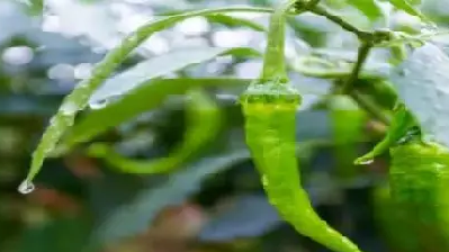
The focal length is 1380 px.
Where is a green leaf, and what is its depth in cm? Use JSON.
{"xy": [101, 77], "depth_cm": 40.2}
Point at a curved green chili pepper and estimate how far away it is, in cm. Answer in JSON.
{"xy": [441, 210], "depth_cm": 43.6}
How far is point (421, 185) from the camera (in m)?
0.434
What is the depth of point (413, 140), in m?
0.424
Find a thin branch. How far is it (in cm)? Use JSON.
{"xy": [340, 21], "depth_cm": 42.2}
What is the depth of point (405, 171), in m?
0.431
